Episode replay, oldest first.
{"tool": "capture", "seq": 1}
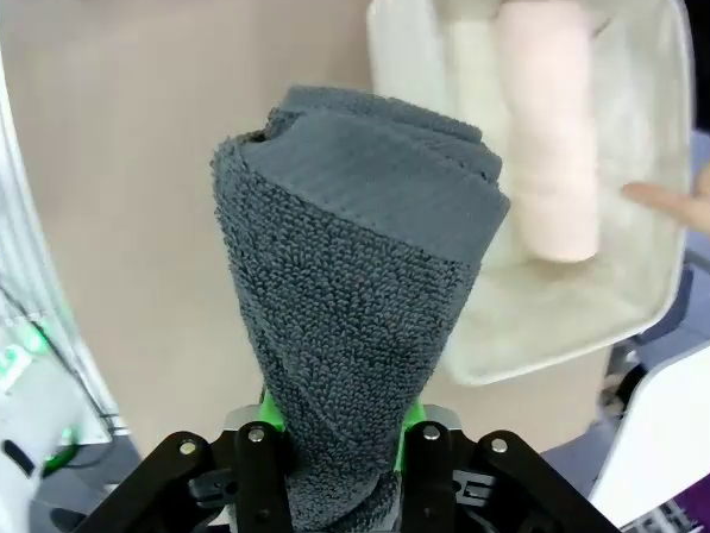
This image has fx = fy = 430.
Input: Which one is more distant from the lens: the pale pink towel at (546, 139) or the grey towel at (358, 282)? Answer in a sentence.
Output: It would be the pale pink towel.
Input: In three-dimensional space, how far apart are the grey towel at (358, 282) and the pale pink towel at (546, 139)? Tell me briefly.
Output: Best guess: 261 mm.
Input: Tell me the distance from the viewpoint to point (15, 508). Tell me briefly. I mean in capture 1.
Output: About 330 mm.
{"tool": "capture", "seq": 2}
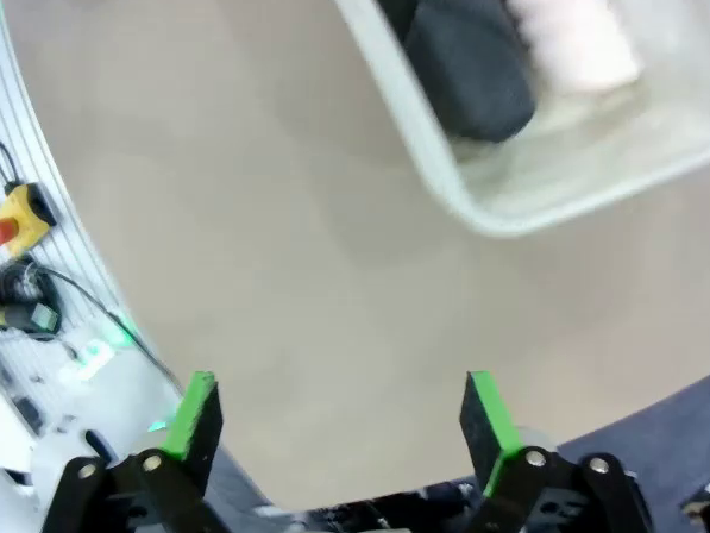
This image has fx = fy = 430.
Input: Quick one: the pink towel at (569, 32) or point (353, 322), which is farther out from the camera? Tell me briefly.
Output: Looks like point (353, 322).
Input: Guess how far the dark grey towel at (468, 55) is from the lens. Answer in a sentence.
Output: I'd say 231 mm.
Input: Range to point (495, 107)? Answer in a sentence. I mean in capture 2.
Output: The camera is 245 mm from point (495, 107).
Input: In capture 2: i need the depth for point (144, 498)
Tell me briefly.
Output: 82 mm or so.
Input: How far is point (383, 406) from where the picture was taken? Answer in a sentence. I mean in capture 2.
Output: I'd say 408 mm.
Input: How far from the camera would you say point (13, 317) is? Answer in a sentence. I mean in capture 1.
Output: It's about 481 mm away.
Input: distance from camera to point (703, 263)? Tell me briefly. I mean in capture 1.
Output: Estimated at 1360 mm.
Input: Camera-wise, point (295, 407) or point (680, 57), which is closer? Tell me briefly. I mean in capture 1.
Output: Point (295, 407), by the look of it.
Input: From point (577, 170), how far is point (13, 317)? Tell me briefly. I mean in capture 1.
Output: Looks like 704 mm.
